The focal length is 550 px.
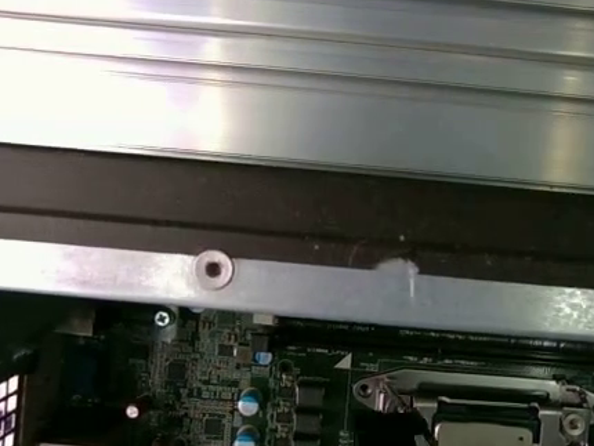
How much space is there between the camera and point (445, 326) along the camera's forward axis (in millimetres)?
68

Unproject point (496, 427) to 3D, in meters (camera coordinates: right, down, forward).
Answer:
(0.077, 0.079, 0.206)

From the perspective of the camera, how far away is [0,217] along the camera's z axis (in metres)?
0.071

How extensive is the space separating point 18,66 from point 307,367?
18.2 centimetres

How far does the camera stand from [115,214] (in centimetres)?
6.9

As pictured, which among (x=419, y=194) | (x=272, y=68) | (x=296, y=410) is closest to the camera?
(x=419, y=194)

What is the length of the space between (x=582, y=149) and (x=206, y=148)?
16.8 cm

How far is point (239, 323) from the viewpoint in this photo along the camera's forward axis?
220 mm

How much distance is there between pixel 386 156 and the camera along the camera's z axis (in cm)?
24.1

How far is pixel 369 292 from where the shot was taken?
0.224 ft

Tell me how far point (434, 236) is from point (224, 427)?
0.179 m

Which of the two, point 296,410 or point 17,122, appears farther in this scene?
point 17,122

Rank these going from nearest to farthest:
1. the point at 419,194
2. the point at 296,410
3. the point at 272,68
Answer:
the point at 419,194, the point at 296,410, the point at 272,68

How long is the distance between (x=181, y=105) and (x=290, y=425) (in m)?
0.143

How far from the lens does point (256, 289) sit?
0.069m

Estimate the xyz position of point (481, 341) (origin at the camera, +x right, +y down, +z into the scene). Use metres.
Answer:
(0.073, 0.047, 0.212)

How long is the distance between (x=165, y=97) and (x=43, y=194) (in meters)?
0.184

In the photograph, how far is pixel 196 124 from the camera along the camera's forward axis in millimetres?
245

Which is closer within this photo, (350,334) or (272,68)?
(350,334)

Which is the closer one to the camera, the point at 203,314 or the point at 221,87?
the point at 203,314

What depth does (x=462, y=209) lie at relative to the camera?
2.61 inches

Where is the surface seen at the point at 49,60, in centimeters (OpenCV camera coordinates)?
(-10.9, -7.2, 24.7)

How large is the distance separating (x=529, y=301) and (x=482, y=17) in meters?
0.199
